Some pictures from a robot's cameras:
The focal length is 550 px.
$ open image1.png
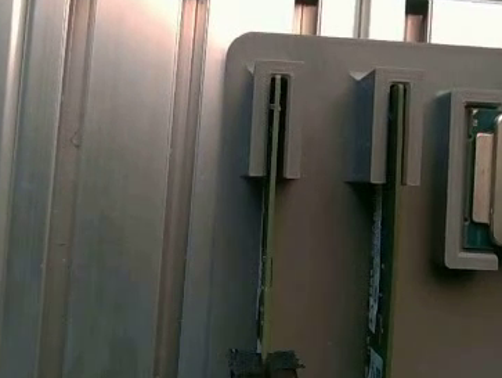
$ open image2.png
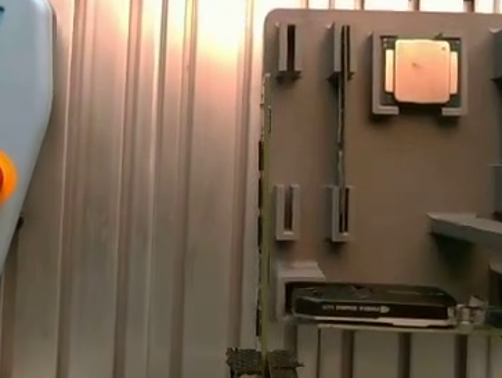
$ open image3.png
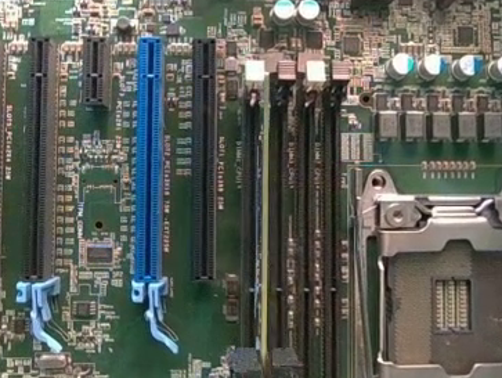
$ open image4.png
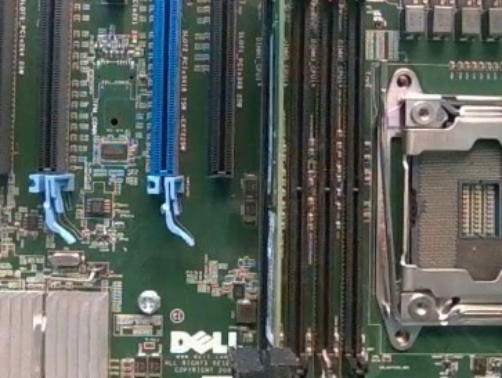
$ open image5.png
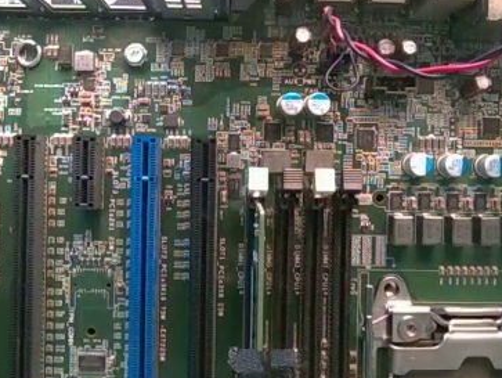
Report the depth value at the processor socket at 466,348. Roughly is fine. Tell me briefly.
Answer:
Depth: 0.19m.
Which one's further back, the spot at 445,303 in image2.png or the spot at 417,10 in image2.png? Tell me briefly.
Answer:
The spot at 417,10 in image2.png is farther.
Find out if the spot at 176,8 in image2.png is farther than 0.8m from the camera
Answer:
no
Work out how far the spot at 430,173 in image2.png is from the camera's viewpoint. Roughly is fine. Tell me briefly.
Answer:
0.38m.
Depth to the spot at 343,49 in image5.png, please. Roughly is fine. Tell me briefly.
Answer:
0.18m from the camera.
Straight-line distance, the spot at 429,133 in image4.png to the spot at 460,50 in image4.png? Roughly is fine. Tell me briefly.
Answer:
About 0.04m, straight-line.
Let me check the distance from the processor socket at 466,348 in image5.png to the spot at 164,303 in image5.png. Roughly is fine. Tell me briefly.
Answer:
I'd say 0.11m.
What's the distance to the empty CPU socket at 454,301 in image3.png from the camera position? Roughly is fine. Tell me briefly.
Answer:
Maybe 0.21m.
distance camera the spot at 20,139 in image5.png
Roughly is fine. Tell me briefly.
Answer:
About 0.19m from the camera.
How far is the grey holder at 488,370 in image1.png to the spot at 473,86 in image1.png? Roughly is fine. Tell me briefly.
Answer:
~0.10m
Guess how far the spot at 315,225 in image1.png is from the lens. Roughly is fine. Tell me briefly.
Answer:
That's 0.19m.
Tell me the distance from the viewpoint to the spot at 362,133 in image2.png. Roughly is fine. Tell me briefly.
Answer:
I'd estimate 0.38m.
